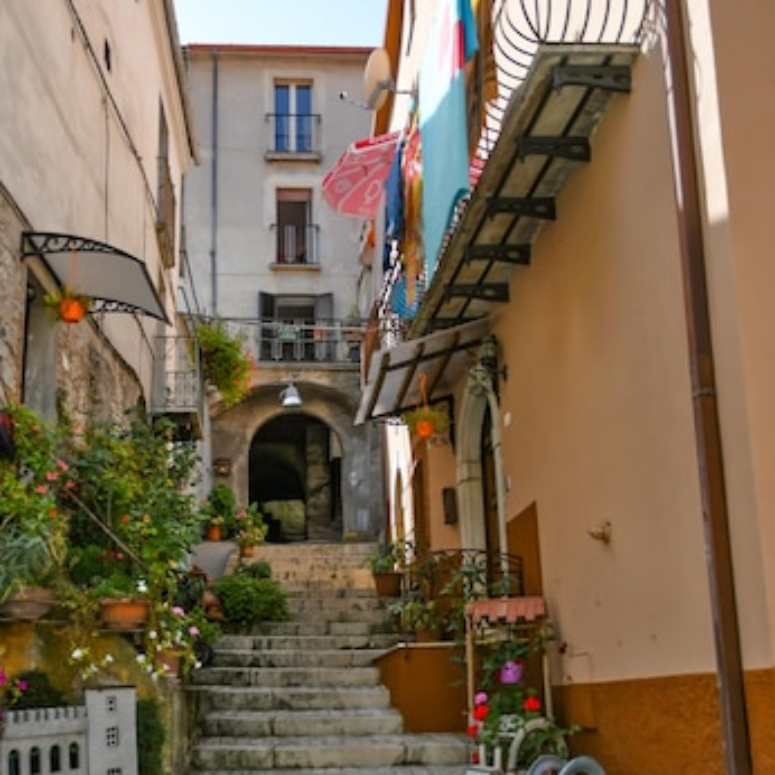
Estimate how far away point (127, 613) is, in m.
6.008
